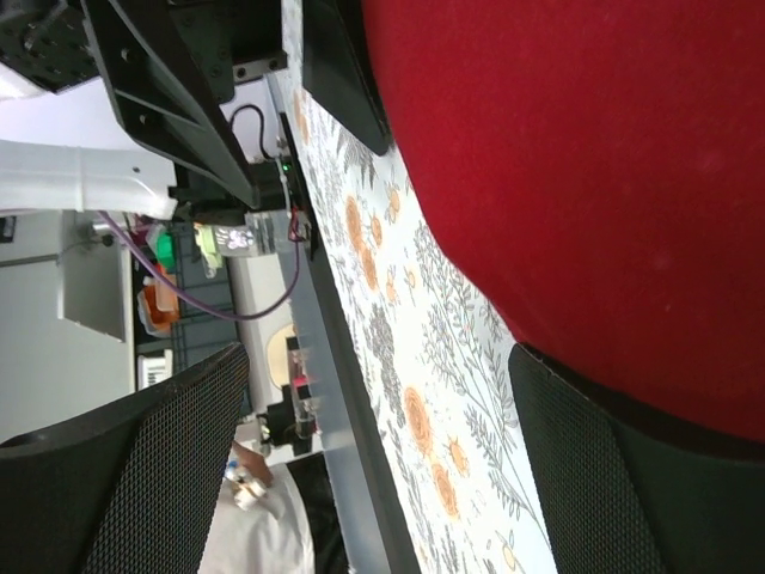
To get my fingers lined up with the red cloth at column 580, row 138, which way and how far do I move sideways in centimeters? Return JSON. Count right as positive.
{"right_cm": 4.3}
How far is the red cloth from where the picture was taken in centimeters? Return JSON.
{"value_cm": 9.9}
